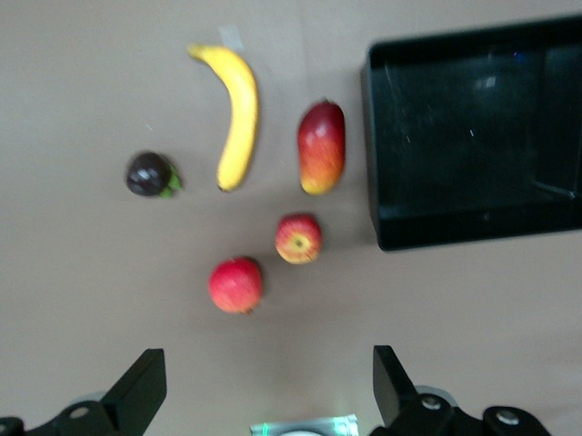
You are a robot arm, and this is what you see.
**Would a leftward sideways sweep of the gripper, in the camera's view, be the direction that could clip the banana at pixel column 231, row 68?
a: no
b: yes**
b: yes

**Trimming the picture strip by strip from its bottom, does the fruit at pixel column 322, row 127 survive longer than the apple at pixel column 297, row 236?
a: no
b: yes**
b: yes

**If I widen the canvas only on the side where the fruit at pixel column 322, row 127 lies relative to the gripper, do I extend the left or right edge?
a: right
b: left**
a: right

**To line the fruit at pixel column 322, row 127 up horizontally with the banana at pixel column 231, row 68 in the image, which way should it not slide, left or right?
a: right
b: left**
a: right

